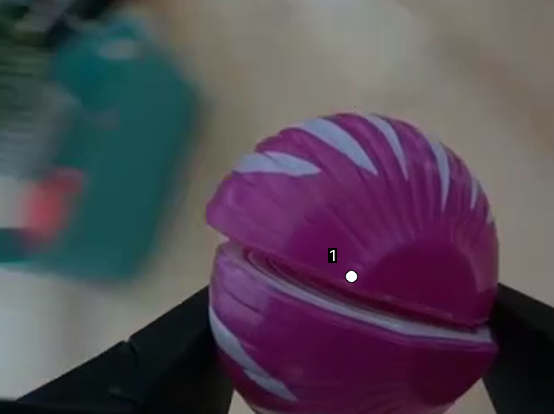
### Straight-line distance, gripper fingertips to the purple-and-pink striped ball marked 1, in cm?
4.1 cm

